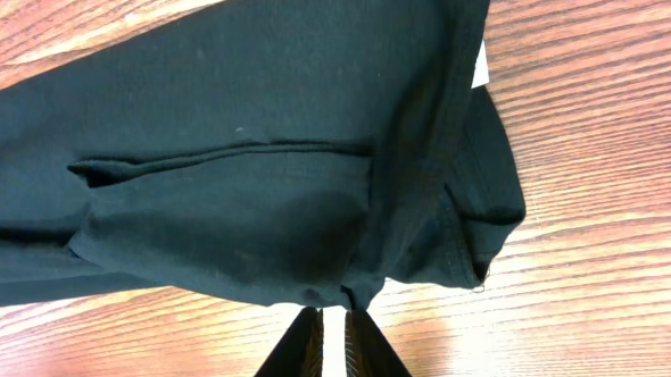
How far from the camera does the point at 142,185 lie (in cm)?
22.7

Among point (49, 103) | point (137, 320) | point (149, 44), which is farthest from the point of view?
point (137, 320)

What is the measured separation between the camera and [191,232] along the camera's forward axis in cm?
24.1

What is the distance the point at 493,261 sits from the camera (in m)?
0.23

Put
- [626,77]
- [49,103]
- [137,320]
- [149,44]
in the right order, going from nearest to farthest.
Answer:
[626,77] < [149,44] < [49,103] < [137,320]

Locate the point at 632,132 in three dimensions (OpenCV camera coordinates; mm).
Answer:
(143, -27, 178)

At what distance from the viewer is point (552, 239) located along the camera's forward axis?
8.34 inches

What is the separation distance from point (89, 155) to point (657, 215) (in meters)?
0.33

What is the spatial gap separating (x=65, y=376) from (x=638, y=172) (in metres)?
0.51

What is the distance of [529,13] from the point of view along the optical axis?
6.32 inches

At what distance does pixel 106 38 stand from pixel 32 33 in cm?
4.4

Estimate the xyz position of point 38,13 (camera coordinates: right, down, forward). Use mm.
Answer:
(-156, -92, 192)

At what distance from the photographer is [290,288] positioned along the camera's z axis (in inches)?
9.67

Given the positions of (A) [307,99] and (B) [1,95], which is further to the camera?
(B) [1,95]

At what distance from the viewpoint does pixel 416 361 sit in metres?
0.28

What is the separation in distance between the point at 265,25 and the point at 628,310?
27.0 cm

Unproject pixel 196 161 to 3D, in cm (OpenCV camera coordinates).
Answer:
(-8.1, -1.5, 21.4)

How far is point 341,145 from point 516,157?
9.2cm

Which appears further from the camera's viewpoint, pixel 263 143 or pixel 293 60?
pixel 263 143

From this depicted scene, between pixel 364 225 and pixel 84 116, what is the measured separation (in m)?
0.18

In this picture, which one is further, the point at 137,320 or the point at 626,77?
the point at 137,320

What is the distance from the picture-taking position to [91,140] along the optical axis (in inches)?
8.56

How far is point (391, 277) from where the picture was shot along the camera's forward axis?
0.24 m
